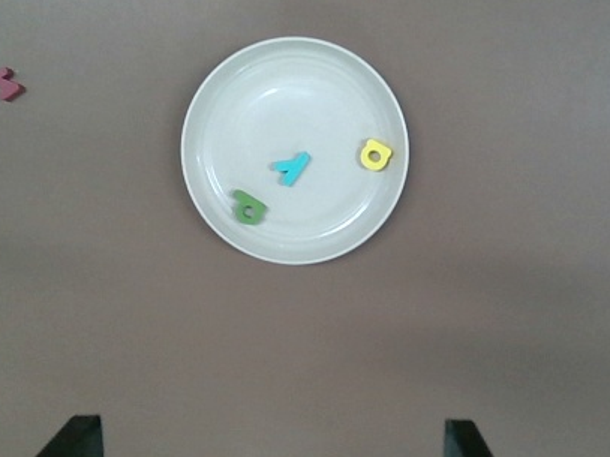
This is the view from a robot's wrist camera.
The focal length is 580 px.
Question: Need depth of the spot at pixel (174, 379) from the camera. [meters] Leave out the unit.
Answer: 0.590

Question: distance from camera to the spot at pixel (98, 53)? [meters] Leave out the unit.
Answer: 0.518

Question: What's the camera depth reading for the spot at pixel (525, 99)? [meters] Leave out the unit.
Answer: 0.513

Question: I'd like the distance from the camera to the spot at pixel (432, 331). [meters] Leave out the unit.
Answer: 0.567

